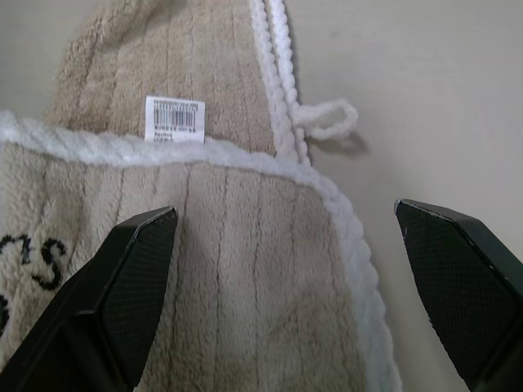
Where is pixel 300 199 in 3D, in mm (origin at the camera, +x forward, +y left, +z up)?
(107, -14, -1)

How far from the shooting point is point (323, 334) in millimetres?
87

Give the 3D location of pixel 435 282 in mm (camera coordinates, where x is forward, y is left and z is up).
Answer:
(79, -44, -21)

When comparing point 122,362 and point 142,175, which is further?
point 142,175

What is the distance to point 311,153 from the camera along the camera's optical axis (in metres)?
0.15

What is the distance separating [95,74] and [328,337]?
13.8 centimetres

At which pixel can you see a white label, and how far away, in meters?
(175,118), 0.129 meters

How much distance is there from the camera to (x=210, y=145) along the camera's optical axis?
0.12 meters

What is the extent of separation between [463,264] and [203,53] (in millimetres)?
144

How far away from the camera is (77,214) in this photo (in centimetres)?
10.1

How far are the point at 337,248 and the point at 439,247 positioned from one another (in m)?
0.03

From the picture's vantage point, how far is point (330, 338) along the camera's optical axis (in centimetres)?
8.6

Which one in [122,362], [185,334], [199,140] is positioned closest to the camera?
[122,362]

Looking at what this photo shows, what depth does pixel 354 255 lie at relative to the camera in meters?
0.10

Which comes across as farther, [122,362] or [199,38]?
[199,38]

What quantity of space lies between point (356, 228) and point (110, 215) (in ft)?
0.27

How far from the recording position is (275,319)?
0.09m

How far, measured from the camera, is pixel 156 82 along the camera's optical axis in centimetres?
14.2
